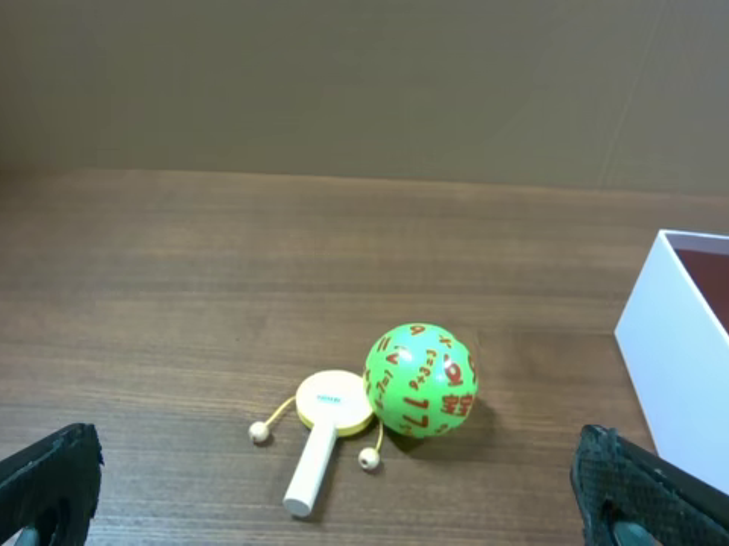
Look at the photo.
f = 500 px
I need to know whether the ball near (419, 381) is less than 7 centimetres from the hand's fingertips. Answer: no
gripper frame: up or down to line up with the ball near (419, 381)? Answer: down
